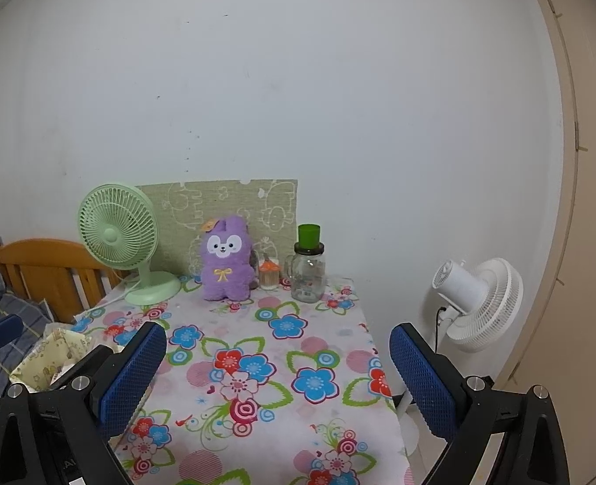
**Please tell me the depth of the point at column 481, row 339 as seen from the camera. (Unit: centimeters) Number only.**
56.3

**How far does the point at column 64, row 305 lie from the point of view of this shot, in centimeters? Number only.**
79.3

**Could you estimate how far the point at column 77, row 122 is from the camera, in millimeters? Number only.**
604

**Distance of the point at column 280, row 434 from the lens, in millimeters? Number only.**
317

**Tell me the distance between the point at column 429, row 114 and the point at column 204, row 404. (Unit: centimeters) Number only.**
87.2

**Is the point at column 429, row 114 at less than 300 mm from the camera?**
no

